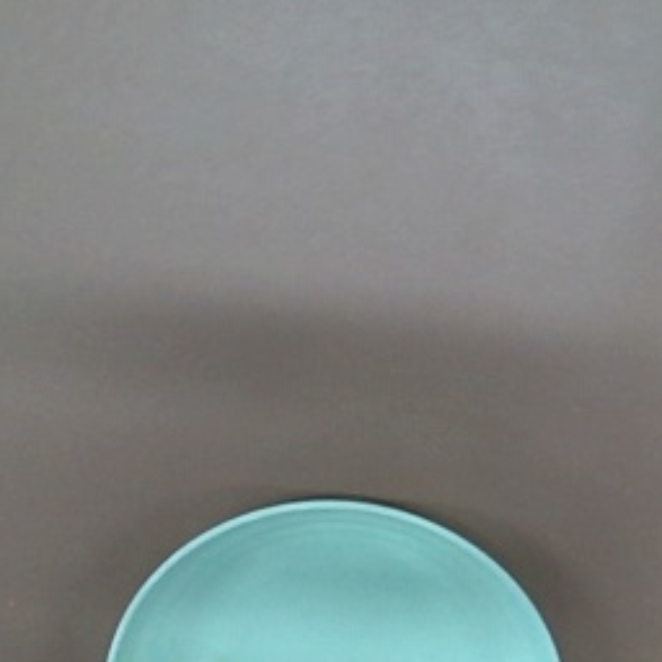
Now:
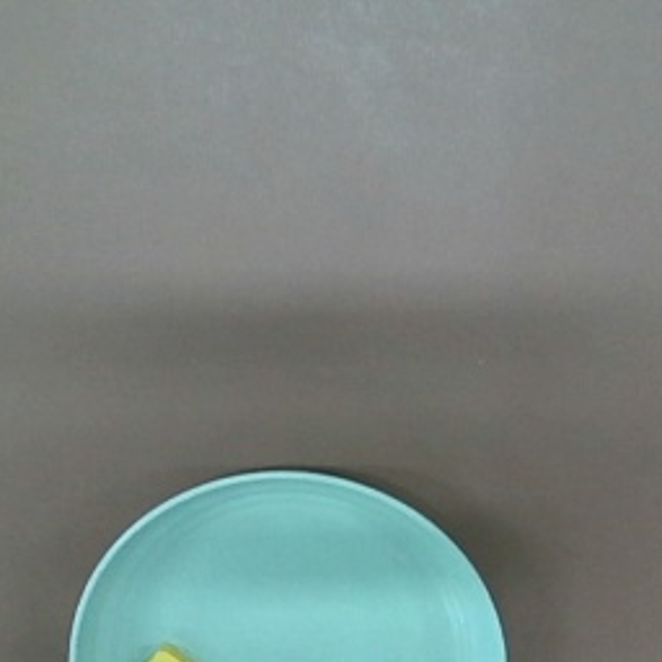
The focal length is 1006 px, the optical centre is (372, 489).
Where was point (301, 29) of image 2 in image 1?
[433, 40]
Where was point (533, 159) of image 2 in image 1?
[660, 203]
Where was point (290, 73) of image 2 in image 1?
[416, 85]
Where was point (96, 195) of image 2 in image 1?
[195, 190]
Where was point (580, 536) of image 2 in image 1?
[656, 603]
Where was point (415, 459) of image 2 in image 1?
[493, 503]
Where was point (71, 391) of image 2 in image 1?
[140, 393]
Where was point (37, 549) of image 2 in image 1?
[83, 554]
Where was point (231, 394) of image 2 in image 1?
[309, 414]
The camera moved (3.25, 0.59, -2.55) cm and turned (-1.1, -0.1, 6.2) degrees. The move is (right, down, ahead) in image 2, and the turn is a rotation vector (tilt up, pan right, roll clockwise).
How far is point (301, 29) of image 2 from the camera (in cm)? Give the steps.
Same point in image 1: (433, 40)
Lens distortion: small
Corrected for the turn = (433, 40) rotated by (1.1, 0.1, -6.2) degrees = (385, 13)
Disparity in x = 385 − 301 = 84 px
Pixels from centre = 385 − 372 = 13 px
Depth = (focal length × move right − pixels from centre × move ahead) / disparity = (1006 × 3.25 − 13 × (-2.55)) / 84 = (3269.5 − (-33.15)) / 84 = 3302.65 / 84 = 39.3 cm
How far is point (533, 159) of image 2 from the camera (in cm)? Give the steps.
Same point in image 1: (660, 203)
Lens distortion: small
Corrected for the turn = (660, 203) rotated by (1.1, 0.1, -6.2) degrees = (630, 152)
Disparity in x = 630 − 533 = 97 px
Pixels from centre = 630 − 372 = 258 px
Depth = (focal length × move right − pixels from centre × move ahead) / disparity = (1006 × 3.25 − 258 × (-2.55)) / 97 = (3269.5 − (-657.9)) / 97 = 3927.4 / 97 = 40.5 cm
